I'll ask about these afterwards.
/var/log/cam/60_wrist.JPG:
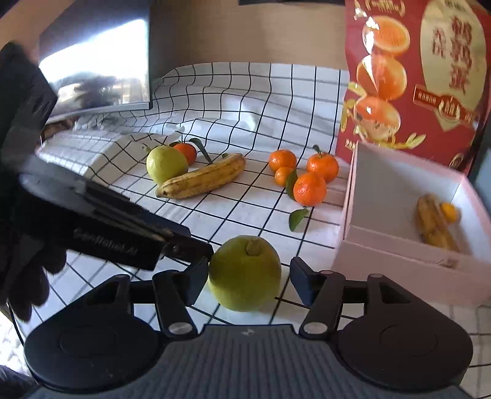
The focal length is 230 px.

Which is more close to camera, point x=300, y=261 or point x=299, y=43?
point x=300, y=261
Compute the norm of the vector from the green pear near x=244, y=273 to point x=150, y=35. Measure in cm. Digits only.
46.5
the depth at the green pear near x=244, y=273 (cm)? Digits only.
13.0
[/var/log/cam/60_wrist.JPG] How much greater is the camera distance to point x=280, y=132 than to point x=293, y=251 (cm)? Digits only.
17.4
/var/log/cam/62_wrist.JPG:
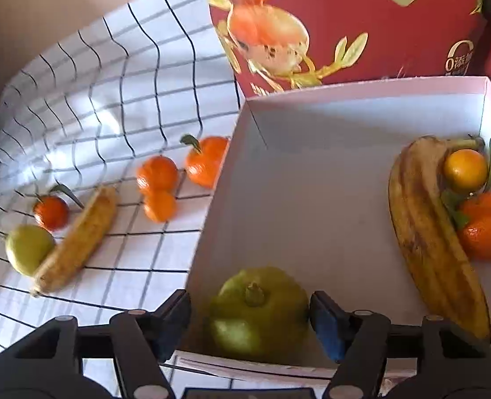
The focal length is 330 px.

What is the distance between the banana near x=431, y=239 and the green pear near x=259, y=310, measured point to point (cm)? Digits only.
11.0
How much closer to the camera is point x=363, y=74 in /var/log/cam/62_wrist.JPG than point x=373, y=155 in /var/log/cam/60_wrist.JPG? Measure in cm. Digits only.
7.4
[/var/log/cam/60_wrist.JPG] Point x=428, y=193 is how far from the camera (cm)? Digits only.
27.7
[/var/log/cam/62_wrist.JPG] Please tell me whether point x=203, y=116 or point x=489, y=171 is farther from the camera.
point x=203, y=116
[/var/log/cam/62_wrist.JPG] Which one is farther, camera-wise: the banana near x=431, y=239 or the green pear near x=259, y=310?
banana
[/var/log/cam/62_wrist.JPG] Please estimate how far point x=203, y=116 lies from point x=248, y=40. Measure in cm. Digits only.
12.9
